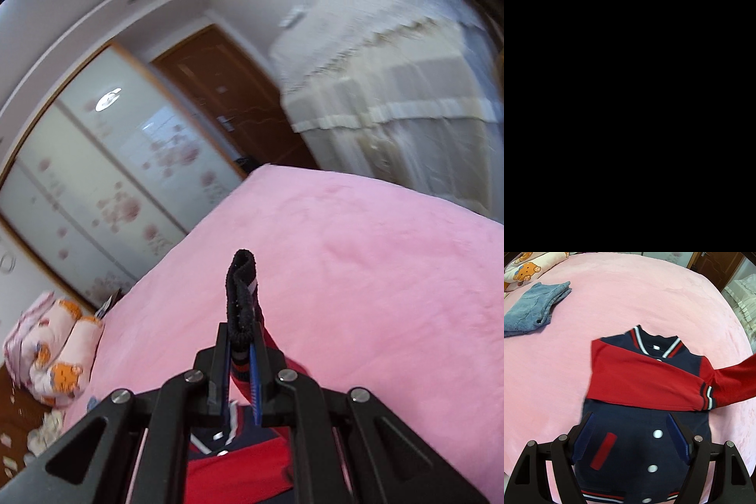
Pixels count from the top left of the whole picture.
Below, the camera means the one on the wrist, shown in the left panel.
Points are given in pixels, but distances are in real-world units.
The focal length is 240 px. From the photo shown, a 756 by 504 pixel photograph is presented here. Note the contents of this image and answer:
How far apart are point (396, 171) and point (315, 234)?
0.723 m

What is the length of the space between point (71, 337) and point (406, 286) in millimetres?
1575

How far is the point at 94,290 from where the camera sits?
79.87 inches

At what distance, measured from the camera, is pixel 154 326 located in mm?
819

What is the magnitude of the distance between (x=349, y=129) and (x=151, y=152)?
1.511 metres

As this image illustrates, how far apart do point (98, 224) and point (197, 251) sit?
4.484ft

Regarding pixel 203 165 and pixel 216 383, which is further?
pixel 203 165

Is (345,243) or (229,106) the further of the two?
(229,106)

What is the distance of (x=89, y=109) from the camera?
1389 mm

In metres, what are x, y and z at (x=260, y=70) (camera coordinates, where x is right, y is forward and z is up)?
(0.135, 2.128, 2.084)

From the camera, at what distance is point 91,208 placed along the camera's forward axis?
5.684 feet

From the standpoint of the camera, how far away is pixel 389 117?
72.9 cm

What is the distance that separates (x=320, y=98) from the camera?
3.536 ft

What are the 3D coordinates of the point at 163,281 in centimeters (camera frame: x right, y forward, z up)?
(-43.4, 111.1, -14.6)

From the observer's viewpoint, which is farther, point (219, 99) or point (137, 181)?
point (219, 99)

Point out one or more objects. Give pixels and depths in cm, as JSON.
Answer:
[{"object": "white drape", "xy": [393, 98], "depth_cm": 64.9}, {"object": "wardrobe doors", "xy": [102, 185], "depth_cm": 169.5}]

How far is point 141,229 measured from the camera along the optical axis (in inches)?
76.77

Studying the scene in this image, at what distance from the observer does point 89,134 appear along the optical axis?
1.480 m
